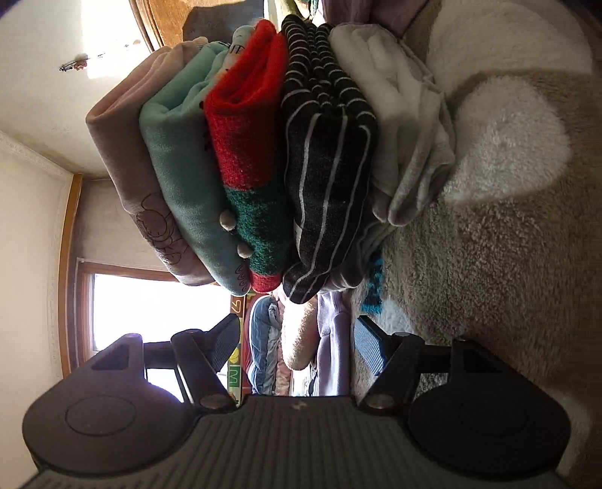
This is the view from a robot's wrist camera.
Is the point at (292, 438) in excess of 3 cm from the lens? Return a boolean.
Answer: True
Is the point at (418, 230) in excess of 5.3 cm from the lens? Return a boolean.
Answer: True
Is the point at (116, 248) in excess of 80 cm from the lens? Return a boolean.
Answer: True
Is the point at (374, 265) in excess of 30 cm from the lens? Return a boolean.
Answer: False
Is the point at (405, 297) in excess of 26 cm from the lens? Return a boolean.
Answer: False
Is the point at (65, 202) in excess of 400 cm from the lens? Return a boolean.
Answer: False
